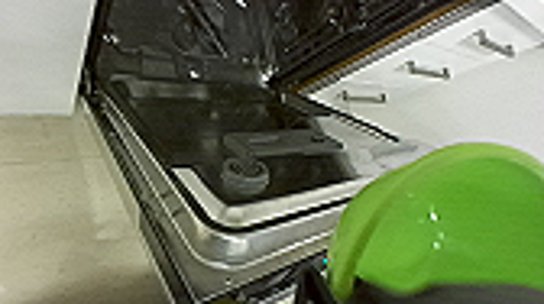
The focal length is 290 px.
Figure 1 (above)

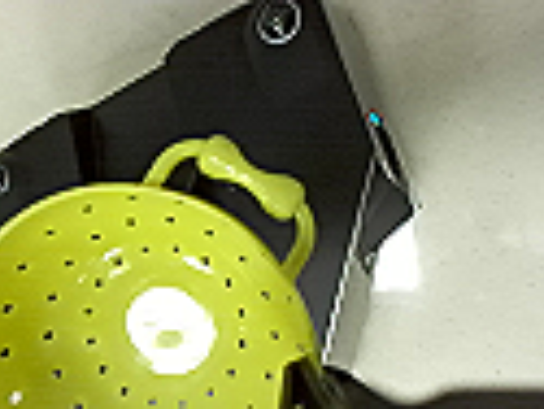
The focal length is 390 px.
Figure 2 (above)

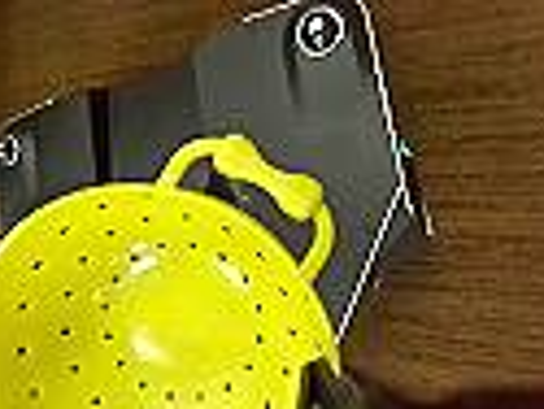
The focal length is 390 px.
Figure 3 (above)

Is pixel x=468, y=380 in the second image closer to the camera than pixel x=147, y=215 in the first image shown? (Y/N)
N
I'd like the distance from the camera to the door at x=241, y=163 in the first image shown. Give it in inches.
roughly 12.7 inches
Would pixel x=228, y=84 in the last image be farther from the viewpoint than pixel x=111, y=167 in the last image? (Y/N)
N
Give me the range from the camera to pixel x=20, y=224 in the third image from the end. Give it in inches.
roughly 28.0 inches
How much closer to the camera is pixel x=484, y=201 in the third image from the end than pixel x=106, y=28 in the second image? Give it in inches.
28.6 inches
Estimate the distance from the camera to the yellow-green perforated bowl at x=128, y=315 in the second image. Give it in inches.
roughly 6.2 inches
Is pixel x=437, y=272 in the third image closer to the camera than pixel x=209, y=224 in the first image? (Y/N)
N
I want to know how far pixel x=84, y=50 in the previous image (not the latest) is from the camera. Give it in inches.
roughly 35.7 inches
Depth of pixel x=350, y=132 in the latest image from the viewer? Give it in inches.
roughly 17.4 inches
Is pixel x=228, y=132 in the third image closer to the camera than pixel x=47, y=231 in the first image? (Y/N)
Y
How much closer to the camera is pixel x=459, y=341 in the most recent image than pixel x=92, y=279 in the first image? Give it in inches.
6.3 inches
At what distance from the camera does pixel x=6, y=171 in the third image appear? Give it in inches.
roughly 25.5 inches
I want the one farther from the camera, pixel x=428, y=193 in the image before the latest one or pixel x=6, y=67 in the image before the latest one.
pixel x=6, y=67 in the image before the latest one
